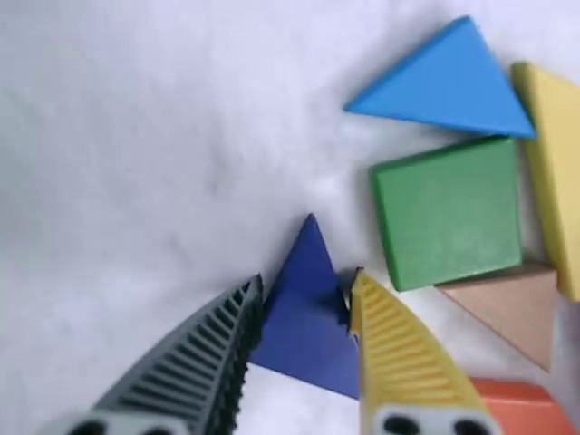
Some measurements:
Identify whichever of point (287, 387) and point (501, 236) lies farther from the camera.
Point (287, 387).
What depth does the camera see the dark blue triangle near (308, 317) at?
Approximately 11.6 cm.
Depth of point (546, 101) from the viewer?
Approximately 9.6 cm.
